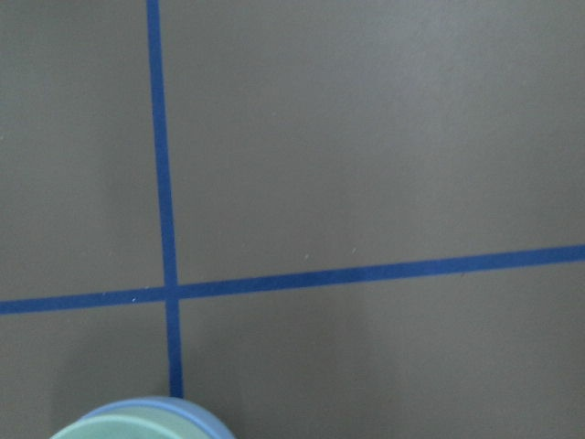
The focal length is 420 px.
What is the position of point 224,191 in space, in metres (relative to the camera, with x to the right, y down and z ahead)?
(-0.048, -0.019, 0.297)

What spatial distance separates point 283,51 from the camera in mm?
300

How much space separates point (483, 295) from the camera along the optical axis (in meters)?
0.270

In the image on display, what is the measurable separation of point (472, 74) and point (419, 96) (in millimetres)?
37

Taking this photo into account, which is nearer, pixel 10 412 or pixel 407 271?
pixel 407 271

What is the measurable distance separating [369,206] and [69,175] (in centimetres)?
22.1

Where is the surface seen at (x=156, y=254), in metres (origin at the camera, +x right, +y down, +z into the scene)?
(-0.097, 0.026, 0.300)

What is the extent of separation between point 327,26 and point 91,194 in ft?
0.685

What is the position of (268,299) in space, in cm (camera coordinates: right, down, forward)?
(-1.7, 5.6, 28.7)

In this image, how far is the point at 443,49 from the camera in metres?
0.285

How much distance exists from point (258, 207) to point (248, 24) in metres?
0.134

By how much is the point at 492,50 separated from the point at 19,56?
1.148 feet

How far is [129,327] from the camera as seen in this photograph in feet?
0.979

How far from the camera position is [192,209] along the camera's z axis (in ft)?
0.980

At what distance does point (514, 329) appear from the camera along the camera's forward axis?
266mm

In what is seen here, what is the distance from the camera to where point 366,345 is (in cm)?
27.7

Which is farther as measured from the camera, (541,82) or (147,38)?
(147,38)

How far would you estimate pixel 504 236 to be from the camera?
10.66 inches

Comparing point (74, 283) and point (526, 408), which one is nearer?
point (526, 408)

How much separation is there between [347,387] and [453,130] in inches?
7.23

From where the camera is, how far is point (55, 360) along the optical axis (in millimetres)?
304
